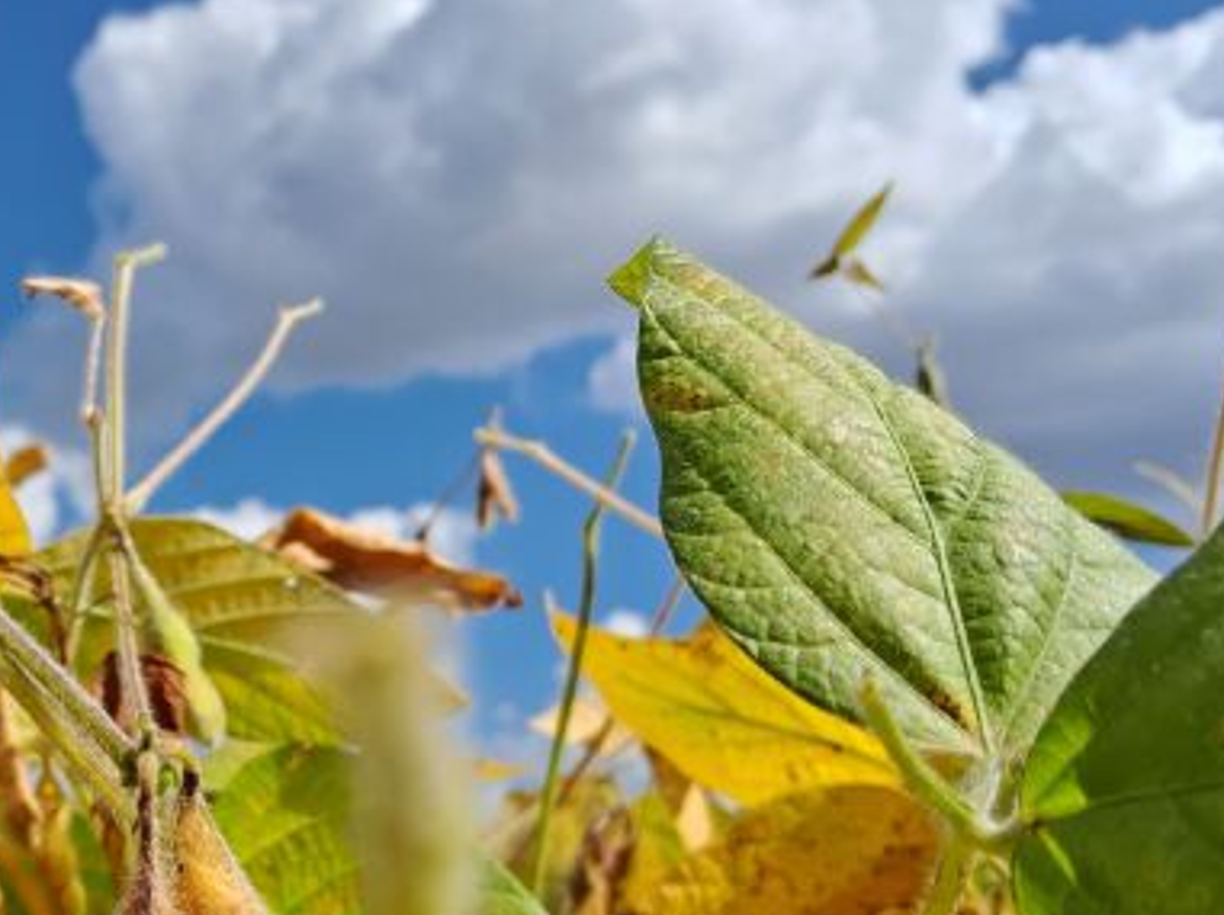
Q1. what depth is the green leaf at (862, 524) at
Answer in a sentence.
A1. It's 0.299 metres away.

